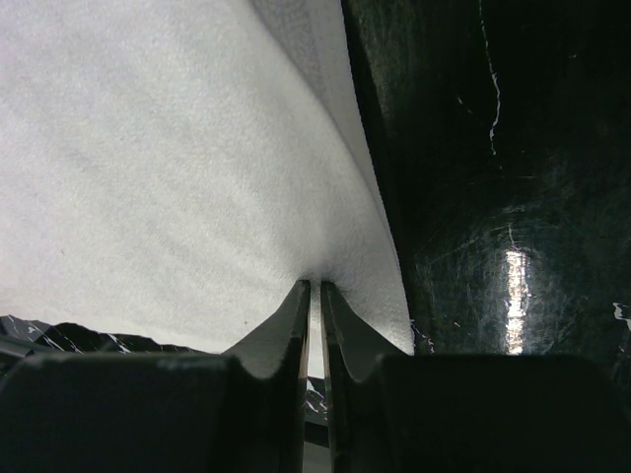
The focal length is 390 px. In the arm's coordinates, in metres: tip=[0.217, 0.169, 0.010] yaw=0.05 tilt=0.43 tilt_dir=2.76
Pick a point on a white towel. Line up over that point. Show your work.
White towel: pixel (187, 174)
Going straight down, the gripper lands at: (317, 285)
Error right in the image ≈ -0.049 m
Error up in the image ≈ 0.041 m
Image right, in the arm's axes = (cos(yaw), sin(yaw)) = (cos(0.05), sin(0.05)) = (0.999, 0.050)
Image up, in the arm's axes = (-sin(yaw), cos(yaw)) = (-0.050, 0.999)
Move = error right * image right + error up * image up = -0.049 * (0.999, 0.050) + 0.041 * (-0.050, 0.999) = (-0.051, 0.039) m
New position = tip + move = (0.217, 0.169) + (-0.051, 0.039) = (0.166, 0.208) m
Length of the move = sqrt((-0.051)^2 + 0.039^2) = 0.064 m
Lined up already (within 0.02 m)? 0.064 >= 0.02, so no
